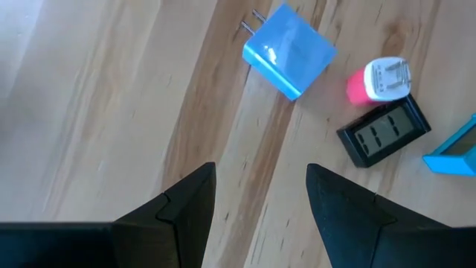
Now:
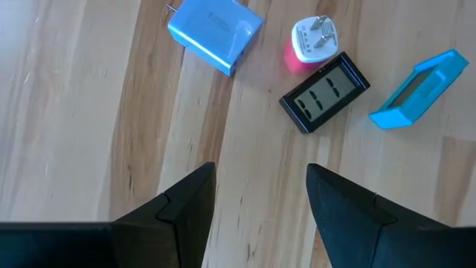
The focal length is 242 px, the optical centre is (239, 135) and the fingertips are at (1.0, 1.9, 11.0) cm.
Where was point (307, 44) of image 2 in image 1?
[381, 83]
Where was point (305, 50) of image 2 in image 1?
[378, 89]
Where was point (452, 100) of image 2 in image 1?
out of view
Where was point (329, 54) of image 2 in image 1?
[400, 96]
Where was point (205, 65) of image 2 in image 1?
[268, 85]
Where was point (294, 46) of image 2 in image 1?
[366, 83]
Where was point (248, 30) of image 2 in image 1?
[324, 61]
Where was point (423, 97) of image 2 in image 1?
out of view
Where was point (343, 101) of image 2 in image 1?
[401, 141]
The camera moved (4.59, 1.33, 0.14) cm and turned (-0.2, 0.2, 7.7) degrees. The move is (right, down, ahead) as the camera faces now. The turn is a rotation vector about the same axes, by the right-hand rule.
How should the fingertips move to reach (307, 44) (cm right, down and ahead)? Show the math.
Match in image 1: (381, 83)
Lens distortion: small
With the camera's turn undone = (381, 83) rotated by (0.2, -0.2, -7.7) degrees = (372, 64)
Shift in x = 372 − 307 = 65 px
Pixels from centre = 372 − 239 = 133 px
Depth = (focal length × move right − pixels from centre × move ahead) / shift = (242 × 4.59 − 133 × 0.14) / 65 = (1110.78 − 18.62) / 65 = 1092.16 / 65 = 16.8 cm
Right of the camera = (x − centre x) × depth / focal length = (307 − 239) × 16.8 / 242 = 4.7 cm
Down from the camera = (y − centre y) × depth / focal length = (44 − 135) × 16.8 / 242 = -6.3 cm
Offset = (right, down, depth) − fingertips = (4.7, -6.3, 16.8) − (1.0, 1.9, 11.0) = (3.7, -8.2, 5.8) cm
If I closed now, would that point be between the fingertips? no
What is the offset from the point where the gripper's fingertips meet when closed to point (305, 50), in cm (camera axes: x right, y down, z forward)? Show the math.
Match in image 1: (378, 89)
Lens distortion: small
With the camera's turn undone = (378, 89) rotated by (0.2, -0.2, -7.7) degrees = (370, 70)
Shift in x = 370 − 305 = 65 px
Pixels from centre = 370 − 239 = 131 px
Depth = (focal length × move right − pixels from centre × move ahead) / shift = (242 × 4.59 − 131 × 0.14) / 65 = (1110.78 − 18.34) / 65 = 1092.44 / 65 = 16.8 cm
Right of the camera = (x − centre x) × depth / focal length = (305 − 239) × 16.8 / 242 = 4.6 cm
Down from the camera = (y − centre y) × depth / focal length = (50 − 135) × 16.8 / 242 = -5.9 cm
Offset = (right, down, depth) − fingertips = (4.6, -5.9, 16.8) − (1.0, 1.9, 11.0) = (3.6, -7.8, 5.8) cm
If I closed now, would that point be between the fingertips? no
